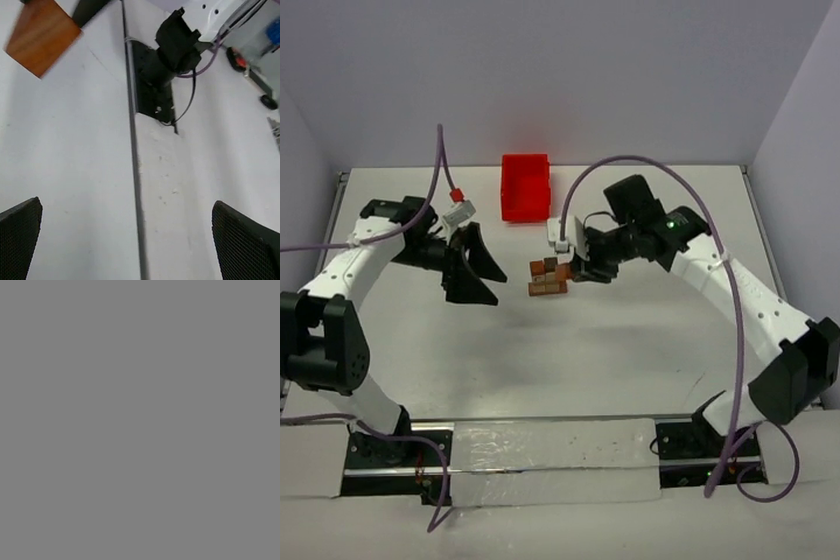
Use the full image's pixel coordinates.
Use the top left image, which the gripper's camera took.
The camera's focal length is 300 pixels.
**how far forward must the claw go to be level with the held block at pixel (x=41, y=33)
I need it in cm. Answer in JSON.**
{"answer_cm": 9.5}

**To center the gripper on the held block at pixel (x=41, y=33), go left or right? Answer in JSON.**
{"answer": "left"}

